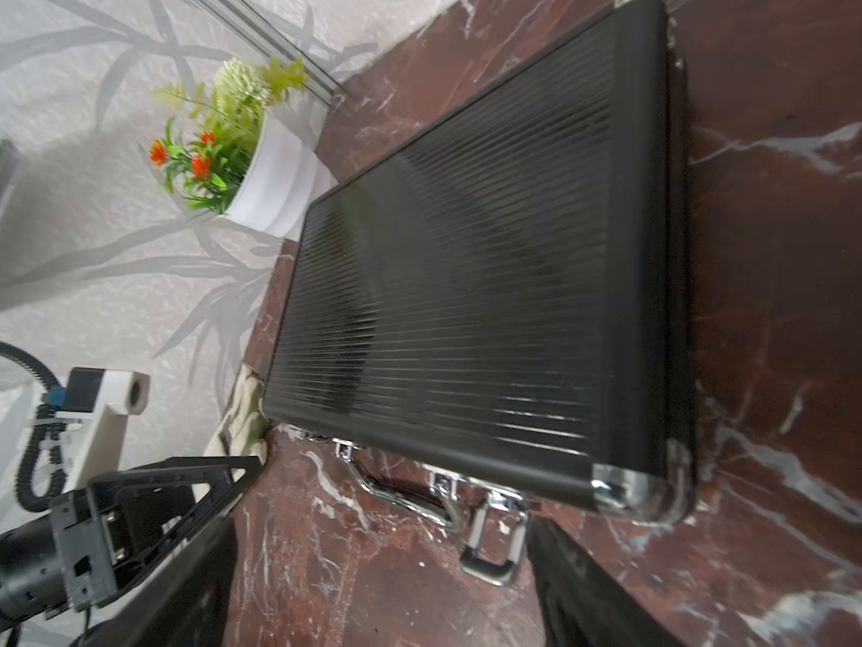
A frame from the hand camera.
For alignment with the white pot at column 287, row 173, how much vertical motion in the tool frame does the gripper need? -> Move 47mm up.
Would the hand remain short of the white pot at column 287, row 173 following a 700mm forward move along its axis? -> No
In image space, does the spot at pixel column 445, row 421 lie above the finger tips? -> Yes.
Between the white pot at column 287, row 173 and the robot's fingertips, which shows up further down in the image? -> The robot's fingertips are further down in the image.
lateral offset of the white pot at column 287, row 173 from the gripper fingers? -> Estimate: 106mm left.
